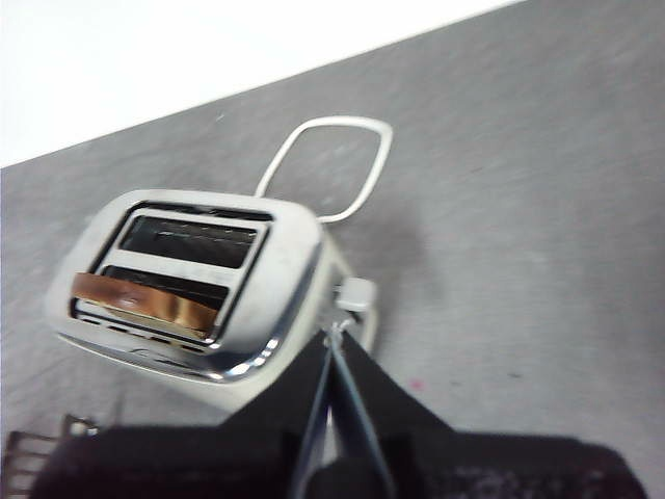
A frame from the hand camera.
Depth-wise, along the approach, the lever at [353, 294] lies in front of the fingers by 213 mm.
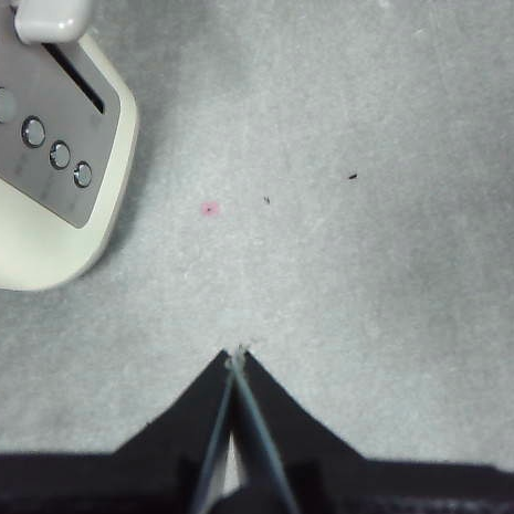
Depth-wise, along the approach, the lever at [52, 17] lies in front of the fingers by 107 mm.
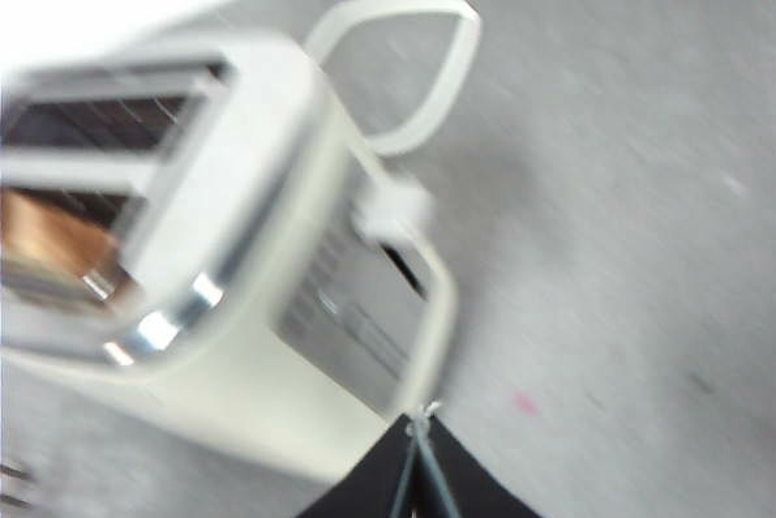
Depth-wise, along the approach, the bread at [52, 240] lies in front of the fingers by 89 mm.
